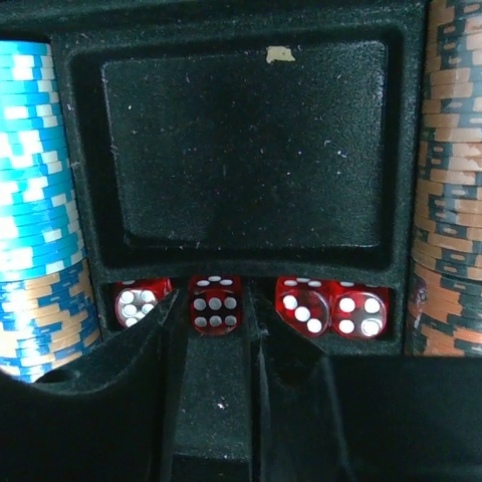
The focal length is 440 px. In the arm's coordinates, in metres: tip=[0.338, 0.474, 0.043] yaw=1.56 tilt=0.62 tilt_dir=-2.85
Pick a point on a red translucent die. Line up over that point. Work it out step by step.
Red translucent die: pixel (215, 290)
Spot straight below the gripper: (213, 296)
Error right in the image: about 0.001 m
Error up in the image: about 0.002 m
Image right, in the arm's axes = (cos(yaw), sin(yaw)) = (cos(1.56), sin(1.56)) = (0.011, 1.000)
Image up, in the arm's axes = (-sin(yaw), cos(yaw)) = (-1.000, 0.011)
Move = error right * image right + error up * image up = 0.001 * (0.011, 1.000) + 0.002 * (-1.000, 0.011) = (-0.002, 0.001) m
Goal = tip + move = (0.338, 0.474) + (-0.002, 0.001) = (0.336, 0.475) m
Length of the move = sqrt((-0.002)^2 + 0.001^2) = 0.002 m
Lined up already (within 0.02 m)? 0.002 < 0.02, so yes
